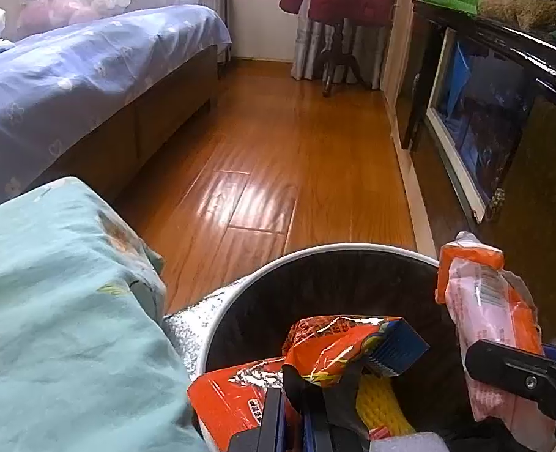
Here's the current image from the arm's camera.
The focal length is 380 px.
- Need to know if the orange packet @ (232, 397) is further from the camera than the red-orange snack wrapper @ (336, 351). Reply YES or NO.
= YES
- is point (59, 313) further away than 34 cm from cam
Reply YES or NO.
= NO
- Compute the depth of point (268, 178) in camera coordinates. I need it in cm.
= 128.6
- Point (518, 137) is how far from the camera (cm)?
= 53.2
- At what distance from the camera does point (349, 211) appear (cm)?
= 115.7
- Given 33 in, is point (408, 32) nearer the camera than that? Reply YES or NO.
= NO
